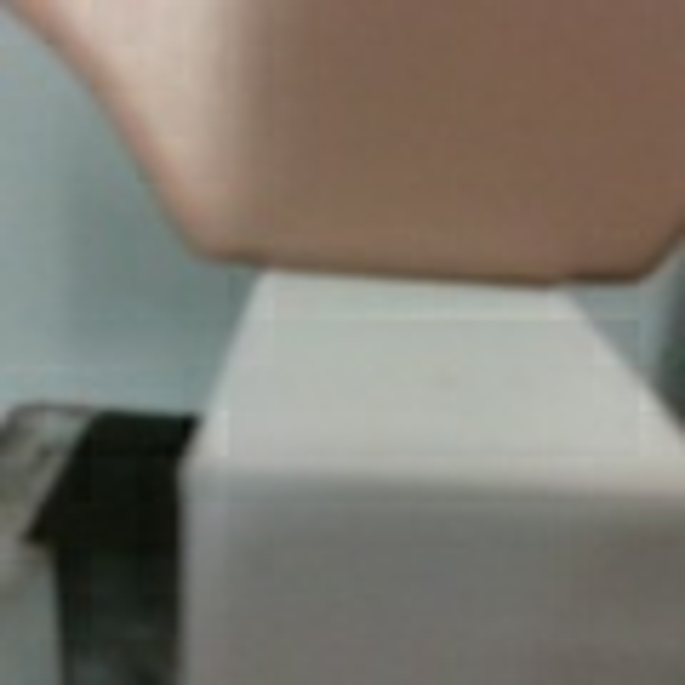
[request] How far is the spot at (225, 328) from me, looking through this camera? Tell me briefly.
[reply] About 21.7 centimeters.
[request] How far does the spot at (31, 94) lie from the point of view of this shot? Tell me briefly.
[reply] Depth: 19.2 centimeters.
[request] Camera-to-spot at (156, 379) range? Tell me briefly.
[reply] 22.0 centimeters.
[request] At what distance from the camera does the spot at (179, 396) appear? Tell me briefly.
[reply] About 22.3 centimeters from the camera.
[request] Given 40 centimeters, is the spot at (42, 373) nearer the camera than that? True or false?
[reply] True.
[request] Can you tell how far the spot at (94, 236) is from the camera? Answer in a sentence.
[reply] It's roughly 20.6 centimeters from the lens.
